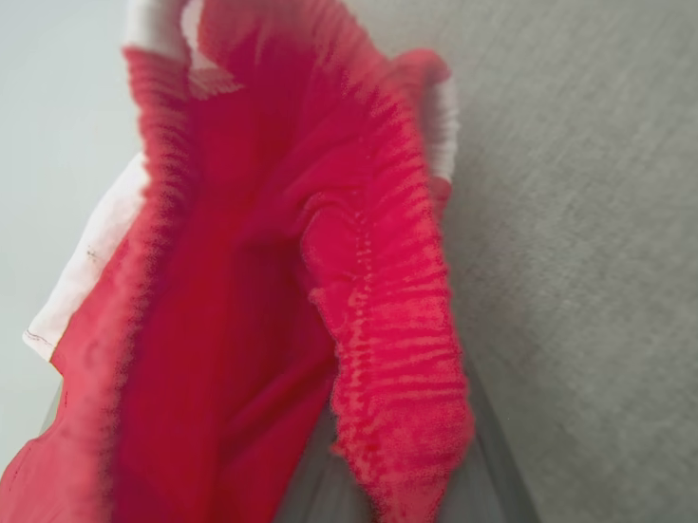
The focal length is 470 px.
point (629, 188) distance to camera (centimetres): 7.9
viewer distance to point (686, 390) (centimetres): 6.3
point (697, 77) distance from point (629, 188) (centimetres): 2.2
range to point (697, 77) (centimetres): 7.5
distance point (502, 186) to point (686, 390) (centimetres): 5.4
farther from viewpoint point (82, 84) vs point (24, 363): point (24, 363)
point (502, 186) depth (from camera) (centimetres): 10.0
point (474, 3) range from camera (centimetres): 12.7
